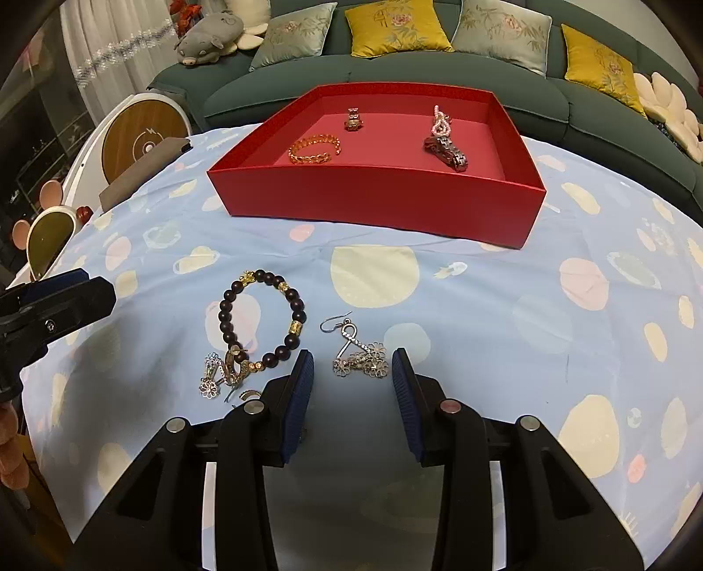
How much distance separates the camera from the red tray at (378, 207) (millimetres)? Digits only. 169
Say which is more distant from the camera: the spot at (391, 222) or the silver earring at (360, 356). spot at (391, 222)
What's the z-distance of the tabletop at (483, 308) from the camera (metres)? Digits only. 0.137
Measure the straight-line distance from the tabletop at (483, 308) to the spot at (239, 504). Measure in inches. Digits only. 5.6
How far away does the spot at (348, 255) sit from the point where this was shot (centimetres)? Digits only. 16.8
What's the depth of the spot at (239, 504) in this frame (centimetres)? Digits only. 4.1
